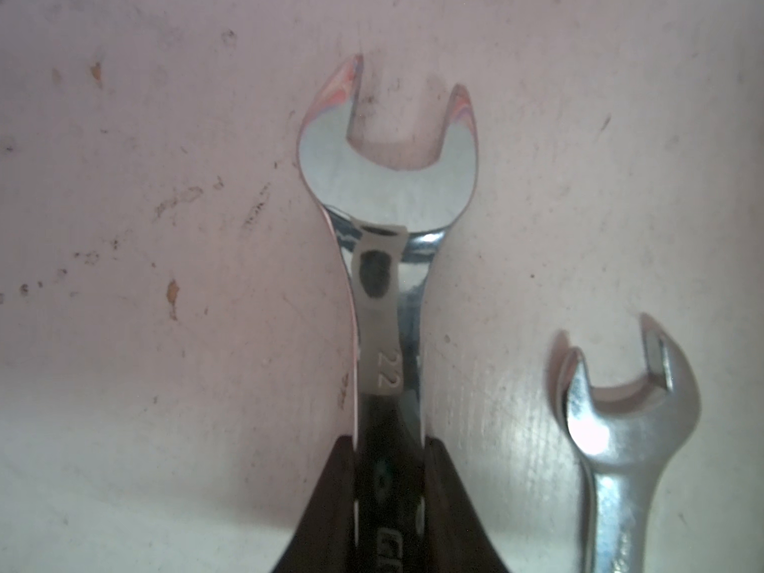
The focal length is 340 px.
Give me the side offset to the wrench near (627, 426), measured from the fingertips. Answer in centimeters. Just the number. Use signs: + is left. -6
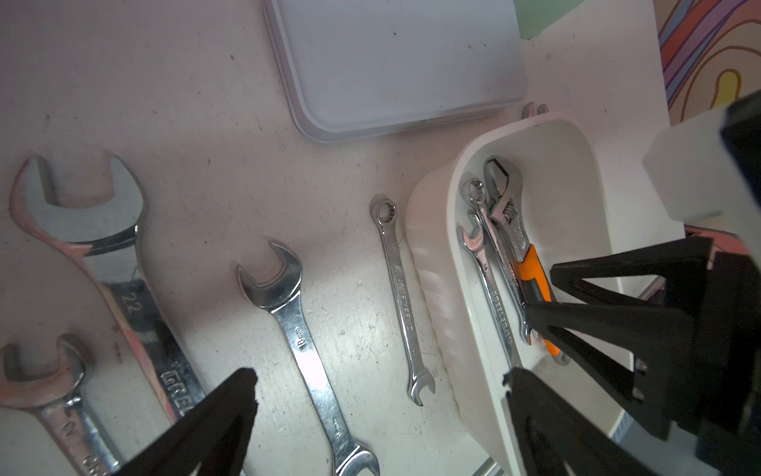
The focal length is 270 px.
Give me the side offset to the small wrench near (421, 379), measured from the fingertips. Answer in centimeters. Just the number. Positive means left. -3
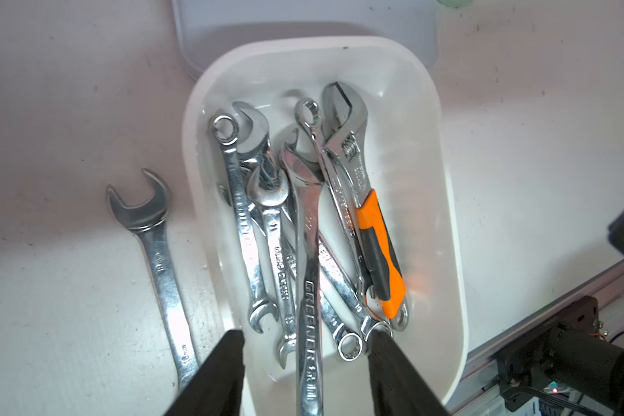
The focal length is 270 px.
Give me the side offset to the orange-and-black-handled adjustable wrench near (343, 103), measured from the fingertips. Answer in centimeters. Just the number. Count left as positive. -3
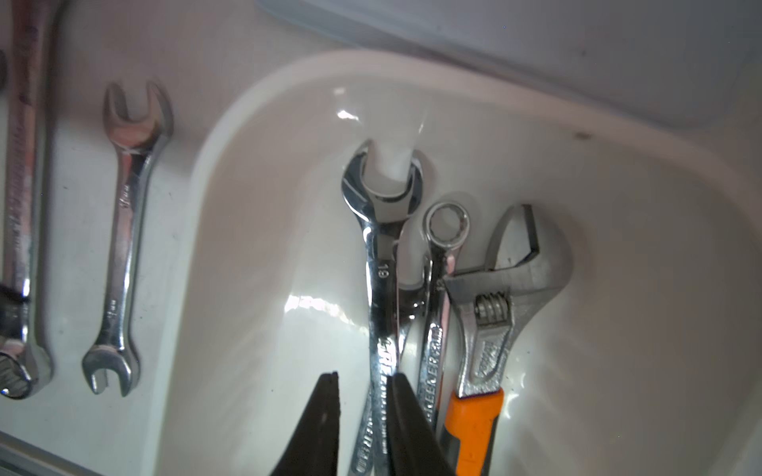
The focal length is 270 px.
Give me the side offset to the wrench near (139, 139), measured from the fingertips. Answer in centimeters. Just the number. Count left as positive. 13
